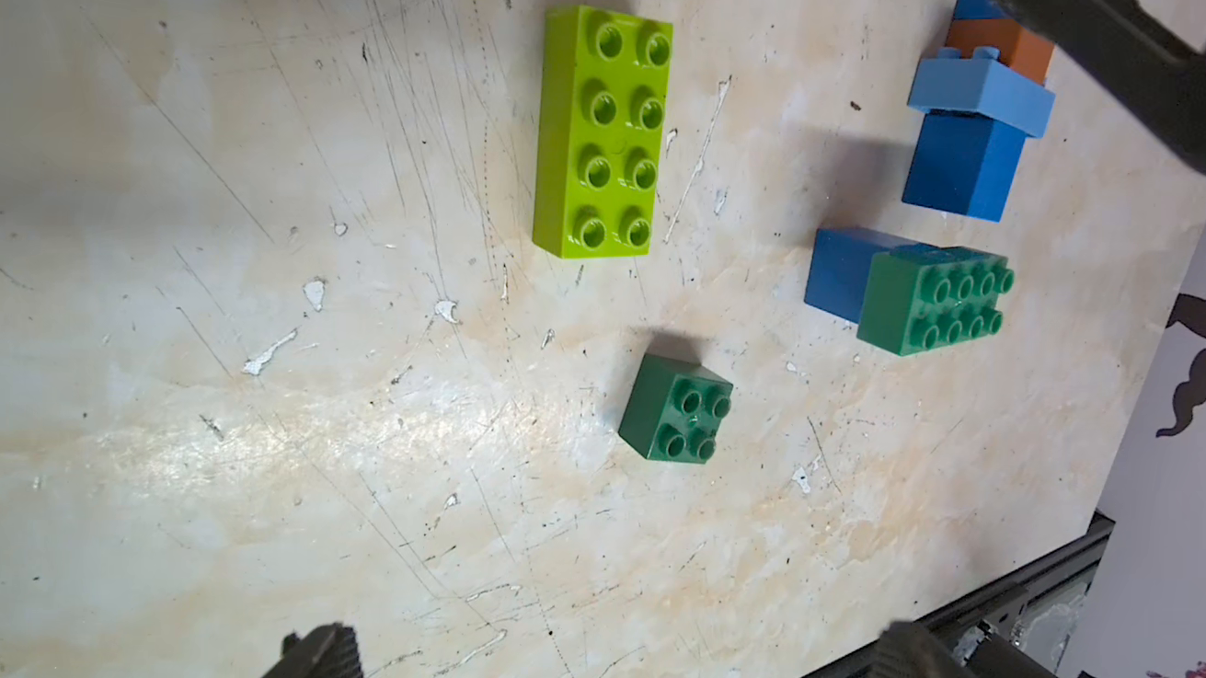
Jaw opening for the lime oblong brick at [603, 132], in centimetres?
3.6cm.
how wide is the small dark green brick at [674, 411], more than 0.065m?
No.
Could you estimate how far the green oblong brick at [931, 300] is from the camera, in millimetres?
213mm.
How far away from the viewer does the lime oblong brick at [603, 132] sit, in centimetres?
17.3cm.
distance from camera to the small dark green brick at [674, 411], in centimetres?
22.0cm.
